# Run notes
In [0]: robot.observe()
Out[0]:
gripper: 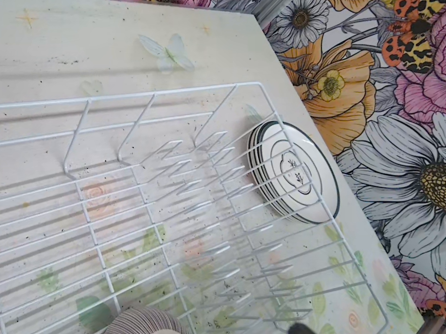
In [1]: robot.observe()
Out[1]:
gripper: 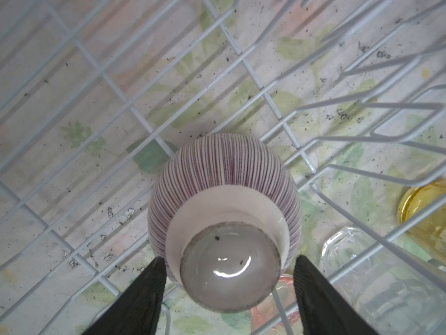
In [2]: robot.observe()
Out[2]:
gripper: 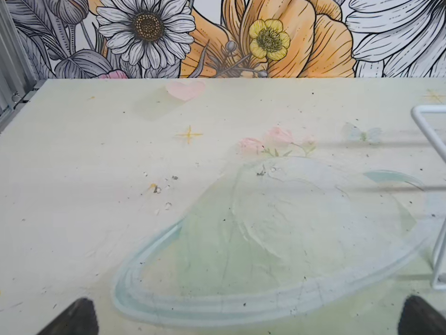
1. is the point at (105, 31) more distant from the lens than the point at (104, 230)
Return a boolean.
true
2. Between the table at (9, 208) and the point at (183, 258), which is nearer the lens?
The point at (183, 258) sits closer.
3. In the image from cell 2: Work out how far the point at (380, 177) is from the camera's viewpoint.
Roughly 29.1 cm.
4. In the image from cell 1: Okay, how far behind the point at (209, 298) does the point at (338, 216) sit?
My estimate is 8.7 cm.
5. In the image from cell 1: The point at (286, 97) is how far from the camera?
Close to 15.6 cm.
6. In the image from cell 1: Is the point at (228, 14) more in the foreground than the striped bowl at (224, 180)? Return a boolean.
false
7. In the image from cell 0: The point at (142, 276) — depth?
Somewhere near 38.5 cm.
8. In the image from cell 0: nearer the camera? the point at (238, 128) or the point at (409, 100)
I'd say the point at (238, 128).
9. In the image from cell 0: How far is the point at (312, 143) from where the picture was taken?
Looks like 68.2 cm.
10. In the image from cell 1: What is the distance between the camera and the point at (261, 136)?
16.2 cm or so.
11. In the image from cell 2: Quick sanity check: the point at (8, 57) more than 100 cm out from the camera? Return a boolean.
false
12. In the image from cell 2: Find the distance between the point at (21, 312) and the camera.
Close to 21.9 cm.
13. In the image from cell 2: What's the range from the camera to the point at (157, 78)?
Depth: 47.2 cm.
